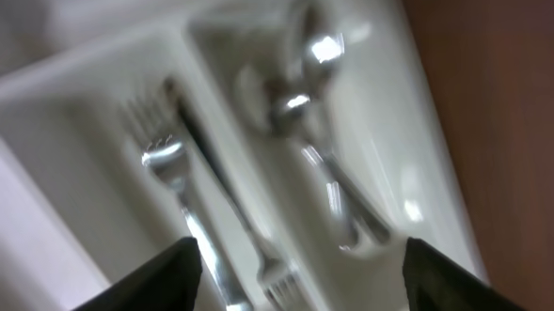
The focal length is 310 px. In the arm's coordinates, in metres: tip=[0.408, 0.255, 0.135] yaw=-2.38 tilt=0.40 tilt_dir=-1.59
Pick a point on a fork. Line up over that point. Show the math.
Fork: pixel (151, 128)
Where the gripper would land: (247, 164)
Gap right in the picture ≈ -0.064 m
Gap up in the picture ≈ 0.026 m
Picture right, in the arm's axes = (cos(yaw), sin(yaw)) = (cos(-2.38), sin(-2.38)) = (-0.724, -0.690)
Picture up, in the arm's axes = (-sin(yaw), cos(yaw)) = (0.690, -0.724)
Move = gap right * picture right + gap up * picture up = -0.064 * (-0.724, -0.690) + 0.026 * (0.690, -0.724) = (0.064, 0.025) m
New position = tip + move = (0.408, 0.255) + (0.064, 0.025) = (0.472, 0.280) m
Length of the move = sqrt(0.064^2 + 0.025^2) = 0.069 m
Lined up already (within 0.02 m)? 0.069 >= 0.02, so no
